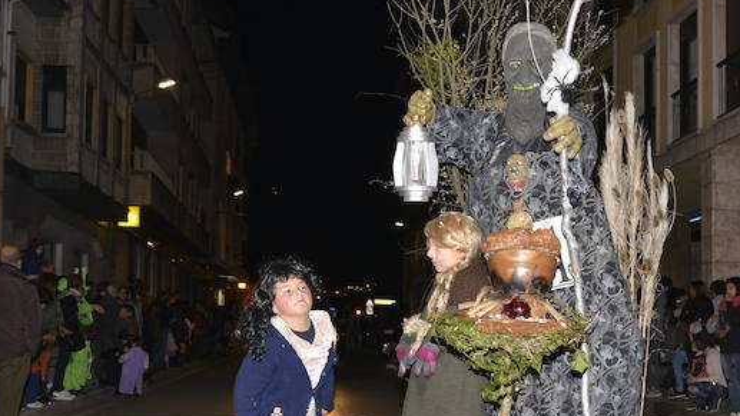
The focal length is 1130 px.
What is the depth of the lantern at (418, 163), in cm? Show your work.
Opposite edges: (416, 123), (416, 202)
True size ~ 40.5 cm
Size in pixels = 202 - 123 = 79 px
Distance from the camera = focal length * true size / size in pixels = 1130 * 40.5 / 79 = 579.3 cm
